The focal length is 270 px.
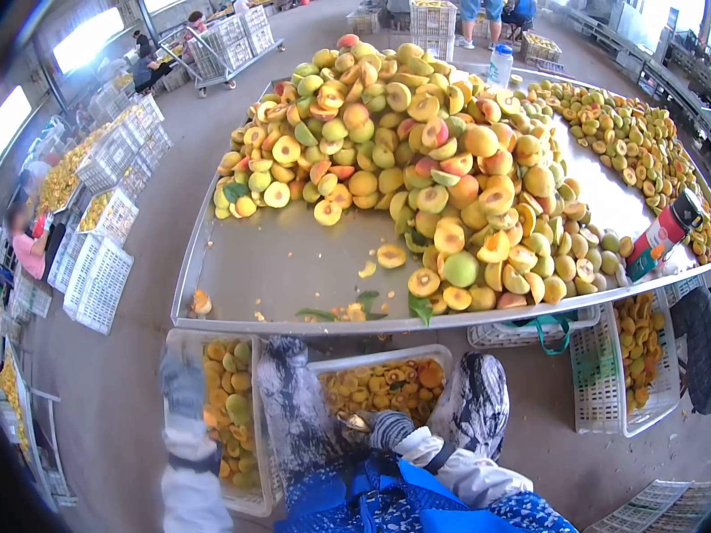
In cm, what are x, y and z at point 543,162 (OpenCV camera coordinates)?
(42.0, -23.4, 47.8)

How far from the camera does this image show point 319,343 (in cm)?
94.9

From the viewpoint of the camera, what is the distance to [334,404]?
630 mm

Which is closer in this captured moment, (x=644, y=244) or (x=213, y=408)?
(x=644, y=244)

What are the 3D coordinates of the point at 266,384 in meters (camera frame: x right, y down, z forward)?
(-0.181, 0.235, 0.493)

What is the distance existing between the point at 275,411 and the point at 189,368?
0.705 feet

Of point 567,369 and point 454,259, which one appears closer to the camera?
point 454,259

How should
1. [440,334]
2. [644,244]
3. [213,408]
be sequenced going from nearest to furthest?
[644,244], [213,408], [440,334]

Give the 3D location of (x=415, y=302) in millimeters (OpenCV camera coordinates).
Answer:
(113, 70, 508)

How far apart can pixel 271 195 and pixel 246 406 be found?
564mm

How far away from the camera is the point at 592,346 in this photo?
2.060 feet

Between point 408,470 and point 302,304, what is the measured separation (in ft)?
1.245

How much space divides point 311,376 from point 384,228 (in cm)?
38.3

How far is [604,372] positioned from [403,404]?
0.649 meters

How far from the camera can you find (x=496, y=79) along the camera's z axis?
79.5 cm

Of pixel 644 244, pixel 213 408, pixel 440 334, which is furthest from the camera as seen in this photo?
pixel 440 334

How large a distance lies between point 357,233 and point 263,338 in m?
0.397

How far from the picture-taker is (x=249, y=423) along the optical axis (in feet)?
2.085

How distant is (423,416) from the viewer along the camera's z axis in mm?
598

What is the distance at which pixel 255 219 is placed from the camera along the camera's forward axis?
70.3 centimetres

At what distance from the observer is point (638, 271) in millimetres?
405

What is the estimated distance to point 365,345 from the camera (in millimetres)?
897

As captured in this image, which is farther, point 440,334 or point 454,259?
point 440,334
